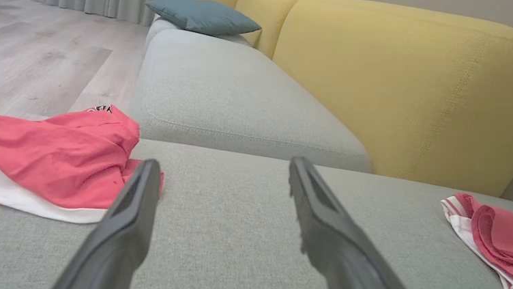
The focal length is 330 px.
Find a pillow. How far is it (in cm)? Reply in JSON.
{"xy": [202, 16], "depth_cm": 169.1}
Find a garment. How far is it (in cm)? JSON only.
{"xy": [50, 167], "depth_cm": 30.8}
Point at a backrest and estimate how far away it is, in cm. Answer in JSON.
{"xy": [438, 83], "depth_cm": 69.4}
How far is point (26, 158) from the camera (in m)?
0.32
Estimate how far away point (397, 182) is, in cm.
57.0
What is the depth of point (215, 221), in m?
0.34
